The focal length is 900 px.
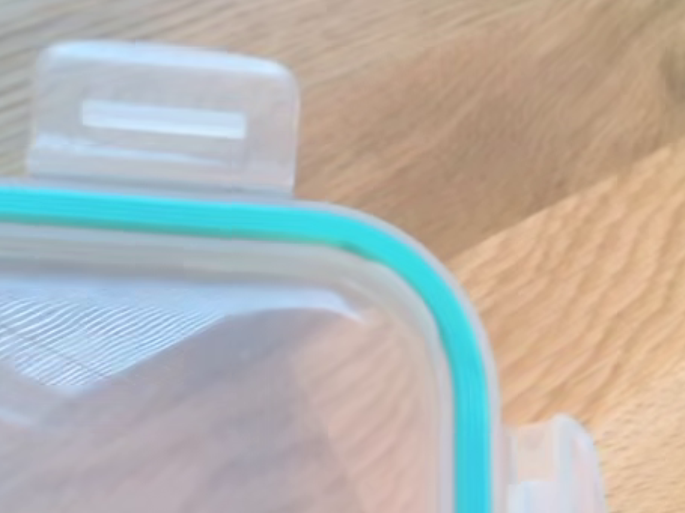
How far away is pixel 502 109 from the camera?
244 millimetres

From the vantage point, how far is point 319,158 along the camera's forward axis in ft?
0.707

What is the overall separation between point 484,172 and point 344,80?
0.145 feet

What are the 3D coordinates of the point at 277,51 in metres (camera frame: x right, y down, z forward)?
(-0.016, -0.050, 0.219)

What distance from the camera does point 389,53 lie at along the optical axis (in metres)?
0.233

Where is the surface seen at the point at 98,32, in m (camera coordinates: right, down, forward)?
(-0.055, -0.050, 0.201)

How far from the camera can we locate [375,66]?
9.05 inches

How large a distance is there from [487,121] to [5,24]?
0.399ft

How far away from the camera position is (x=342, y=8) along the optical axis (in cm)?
23.1

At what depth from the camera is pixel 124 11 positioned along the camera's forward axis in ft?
0.673

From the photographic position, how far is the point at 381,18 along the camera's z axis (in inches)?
9.25

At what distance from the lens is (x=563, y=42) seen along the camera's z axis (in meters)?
0.261

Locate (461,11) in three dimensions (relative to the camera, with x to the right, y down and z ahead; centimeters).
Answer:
(3.3, -6.8, 24.7)

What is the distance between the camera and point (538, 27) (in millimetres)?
258
